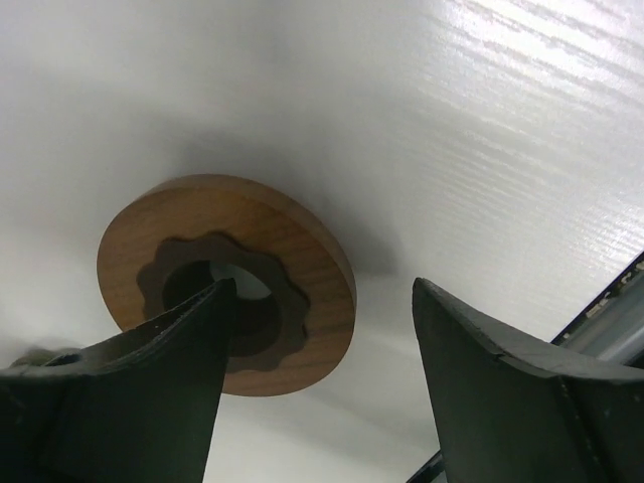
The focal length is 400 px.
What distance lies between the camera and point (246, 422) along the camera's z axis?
0.22 metres

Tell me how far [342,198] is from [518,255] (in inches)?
2.71

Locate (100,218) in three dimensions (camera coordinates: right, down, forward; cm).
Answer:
(-9.5, -1.1, 16.4)

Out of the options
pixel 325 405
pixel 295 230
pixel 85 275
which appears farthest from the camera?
pixel 325 405

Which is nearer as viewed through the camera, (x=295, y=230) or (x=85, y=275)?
(x=295, y=230)

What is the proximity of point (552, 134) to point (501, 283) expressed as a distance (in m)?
0.06

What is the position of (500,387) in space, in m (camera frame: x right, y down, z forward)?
(0.034, 0.028, 0.076)

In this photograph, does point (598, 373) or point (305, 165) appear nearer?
point (598, 373)

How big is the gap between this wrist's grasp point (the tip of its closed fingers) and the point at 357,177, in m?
0.04

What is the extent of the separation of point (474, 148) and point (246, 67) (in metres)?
0.08

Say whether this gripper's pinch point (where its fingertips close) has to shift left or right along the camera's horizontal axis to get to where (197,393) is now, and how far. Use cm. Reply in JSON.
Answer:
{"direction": "left", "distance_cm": 3.4}

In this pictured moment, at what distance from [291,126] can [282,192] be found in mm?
25

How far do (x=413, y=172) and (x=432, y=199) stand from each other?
12 millimetres

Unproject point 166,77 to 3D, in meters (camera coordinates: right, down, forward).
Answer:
(-0.054, -0.056, 0.131)

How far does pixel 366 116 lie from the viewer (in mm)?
129

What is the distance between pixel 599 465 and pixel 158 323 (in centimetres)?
9.4

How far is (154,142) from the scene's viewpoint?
143 mm

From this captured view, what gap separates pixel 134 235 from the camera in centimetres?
13.8

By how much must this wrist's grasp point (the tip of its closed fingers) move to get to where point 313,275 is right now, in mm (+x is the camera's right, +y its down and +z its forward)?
(-3, -6, -11)

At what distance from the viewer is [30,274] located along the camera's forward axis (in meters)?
0.19

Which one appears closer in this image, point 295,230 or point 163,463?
point 163,463

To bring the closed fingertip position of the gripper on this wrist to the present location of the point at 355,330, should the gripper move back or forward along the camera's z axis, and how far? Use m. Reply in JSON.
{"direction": "forward", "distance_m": 0.026}

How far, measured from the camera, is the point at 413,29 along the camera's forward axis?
114 millimetres

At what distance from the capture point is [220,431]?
0.23 m

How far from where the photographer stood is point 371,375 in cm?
18.8

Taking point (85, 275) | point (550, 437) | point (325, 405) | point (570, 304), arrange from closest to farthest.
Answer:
point (550, 437)
point (570, 304)
point (85, 275)
point (325, 405)

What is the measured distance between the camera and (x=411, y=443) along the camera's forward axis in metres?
0.21
